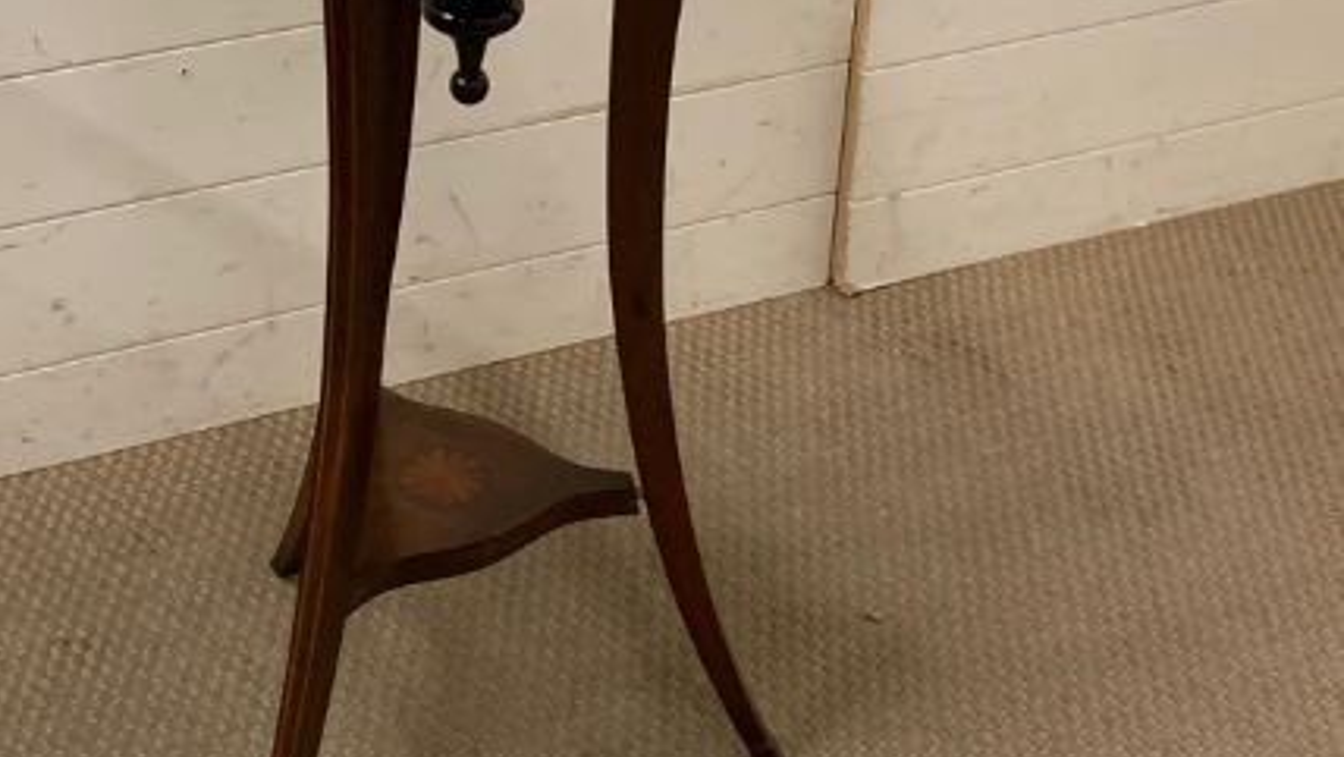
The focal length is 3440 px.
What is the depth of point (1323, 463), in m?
2.61
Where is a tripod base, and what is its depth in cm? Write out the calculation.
Position in the image: (460, 497)
Edges: (290, 529), (629, 475)
Size in pixels = √((629 − 290)² + (529 − 475)²) = 343 px
Physical size ≈ 22.5 cm
Depth = focal length × physical size / size in pixels = 3440 × 22.5 / 343 = 225.7 cm
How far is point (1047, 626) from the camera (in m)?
2.44
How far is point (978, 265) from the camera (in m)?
2.85
